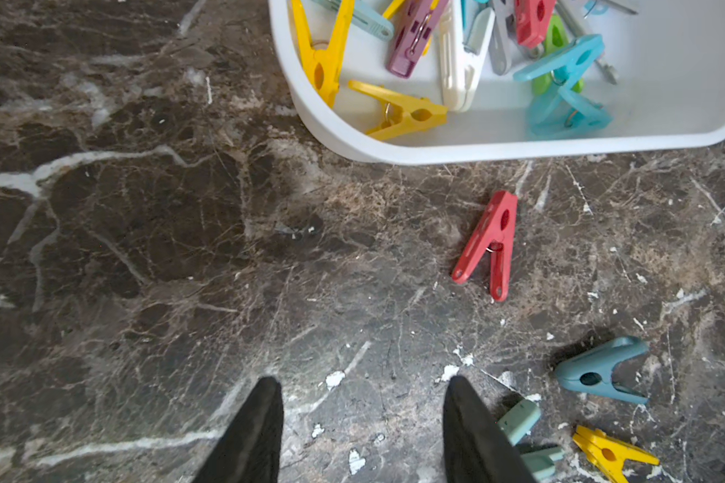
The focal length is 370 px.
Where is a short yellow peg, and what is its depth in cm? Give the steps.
Position in the image: (606, 452)
Opposite edges: (604, 473), (632, 445)
Size in pixels = sqrt((632 - 604)^2 + (473 - 445)^2) = 40 px
Actual size: about 2.3 cm
Distance from the camera = focal length * actual size / size in pixels = 370 * 2.3 / 40 = 21.3 cm
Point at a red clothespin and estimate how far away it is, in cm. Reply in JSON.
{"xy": [493, 234], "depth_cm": 20.0}
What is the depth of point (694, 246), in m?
0.258
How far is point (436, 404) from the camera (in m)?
0.196
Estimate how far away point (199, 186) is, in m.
0.173
